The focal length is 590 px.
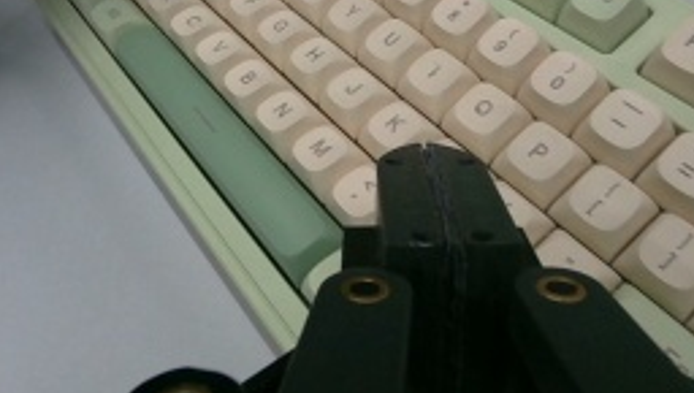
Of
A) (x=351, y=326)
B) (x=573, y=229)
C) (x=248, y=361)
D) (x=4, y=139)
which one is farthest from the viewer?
(x=4, y=139)

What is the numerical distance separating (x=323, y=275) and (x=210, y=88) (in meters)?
0.078

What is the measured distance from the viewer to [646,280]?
0.402 feet

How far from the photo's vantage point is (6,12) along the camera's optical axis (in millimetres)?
280

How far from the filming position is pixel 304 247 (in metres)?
0.147

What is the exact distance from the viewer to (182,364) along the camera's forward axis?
0.170 m

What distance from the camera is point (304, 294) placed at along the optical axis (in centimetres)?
14.4

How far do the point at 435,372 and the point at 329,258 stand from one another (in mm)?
70

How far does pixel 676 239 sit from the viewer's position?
0.402 ft

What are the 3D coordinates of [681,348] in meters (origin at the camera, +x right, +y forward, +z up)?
(0.066, 0.115, -0.030)

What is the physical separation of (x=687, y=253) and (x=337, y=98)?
95 millimetres

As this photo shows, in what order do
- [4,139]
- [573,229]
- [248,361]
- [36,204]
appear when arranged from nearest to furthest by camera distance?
[573,229]
[248,361]
[36,204]
[4,139]

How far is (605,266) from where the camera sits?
127 mm

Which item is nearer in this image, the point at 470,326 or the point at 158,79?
the point at 470,326

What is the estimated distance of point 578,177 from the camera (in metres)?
0.137

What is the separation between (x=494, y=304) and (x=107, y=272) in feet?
0.495

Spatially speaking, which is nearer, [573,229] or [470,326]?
[470,326]

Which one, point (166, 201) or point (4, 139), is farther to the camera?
point (4, 139)

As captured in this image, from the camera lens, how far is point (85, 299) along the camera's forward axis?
0.618 feet

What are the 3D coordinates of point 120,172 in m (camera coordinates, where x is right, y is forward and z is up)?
(-0.080, 0.212, 0.009)

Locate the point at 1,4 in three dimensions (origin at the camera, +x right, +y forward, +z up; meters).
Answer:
(-0.167, 0.285, 0.093)

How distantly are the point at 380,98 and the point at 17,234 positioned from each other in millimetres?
136

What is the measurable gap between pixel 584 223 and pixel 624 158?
19 millimetres
